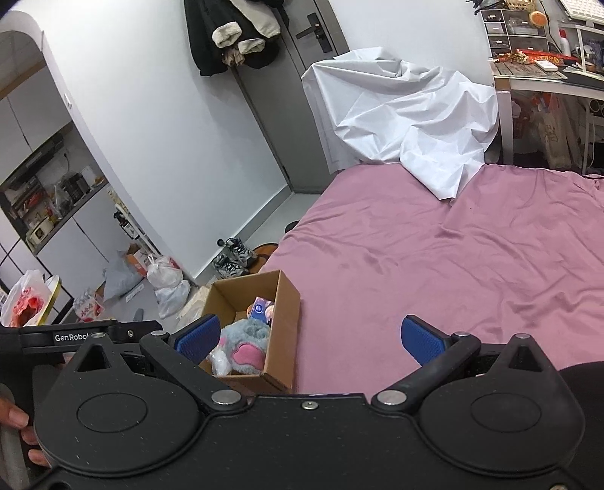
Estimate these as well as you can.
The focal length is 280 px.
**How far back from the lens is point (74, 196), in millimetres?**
1757 mm.

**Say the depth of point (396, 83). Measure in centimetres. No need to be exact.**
79 cm.

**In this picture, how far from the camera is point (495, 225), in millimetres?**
437 mm.

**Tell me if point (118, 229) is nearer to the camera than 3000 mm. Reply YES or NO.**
YES.

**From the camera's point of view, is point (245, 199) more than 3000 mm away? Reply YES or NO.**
NO.

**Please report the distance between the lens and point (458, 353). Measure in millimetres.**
74 mm.

